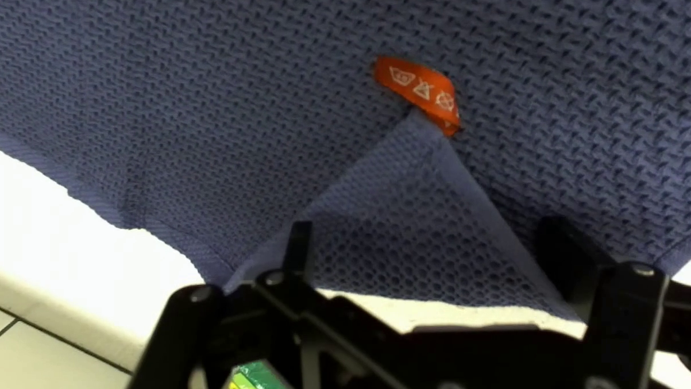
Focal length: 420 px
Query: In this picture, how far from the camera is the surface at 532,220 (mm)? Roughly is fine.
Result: 160mm
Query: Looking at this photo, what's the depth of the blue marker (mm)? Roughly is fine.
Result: not visible
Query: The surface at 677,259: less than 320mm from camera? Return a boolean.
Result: true
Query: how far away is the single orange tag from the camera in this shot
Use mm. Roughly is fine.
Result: 146mm
